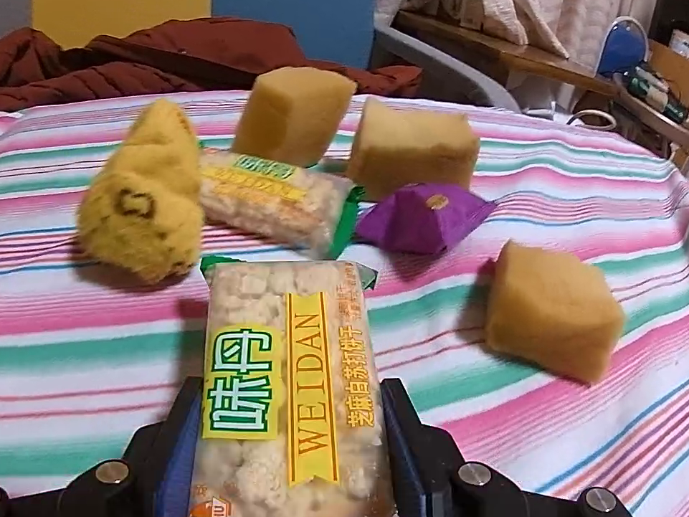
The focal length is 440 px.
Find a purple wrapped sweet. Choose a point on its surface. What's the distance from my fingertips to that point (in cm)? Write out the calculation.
Where the fingertips would meet: at (294, 394), depth ≈ 12.9 cm
Purple wrapped sweet: at (419, 217), depth ≈ 20.5 cm
Forward = object depth - fingertip depth = 20.5 - 12.9 = 7.6 cm
Right of the fingertips ≈ 6.0 cm
Down from the fingertips ≈ -6.3 cm
Distance = sqrt(forward^2 + right^2 + down^2) = sqrt(7.6^2 + 6.0^2 + (-6.3)^2) = 11.6 cm
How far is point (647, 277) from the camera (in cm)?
23.4
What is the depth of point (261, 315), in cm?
12.6
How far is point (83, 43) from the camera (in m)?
0.727
